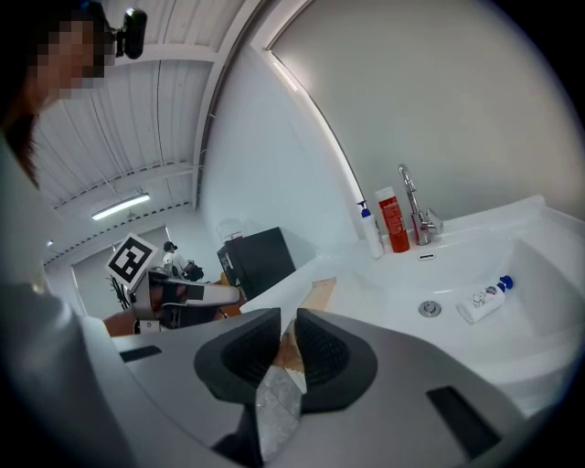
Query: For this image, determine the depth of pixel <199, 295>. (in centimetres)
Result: Pixel <199, 295> sits about 15.2 centimetres away.
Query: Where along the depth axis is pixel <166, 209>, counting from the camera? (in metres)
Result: Pixel <166, 209> sits about 2.950 metres away.
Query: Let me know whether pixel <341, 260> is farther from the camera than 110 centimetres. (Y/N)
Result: N
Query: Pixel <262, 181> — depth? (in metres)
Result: Close to 0.971 metres.
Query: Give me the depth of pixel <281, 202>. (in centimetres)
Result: Somewhere near 89.8 centimetres.
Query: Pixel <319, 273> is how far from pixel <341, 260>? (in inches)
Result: ~5.0 inches
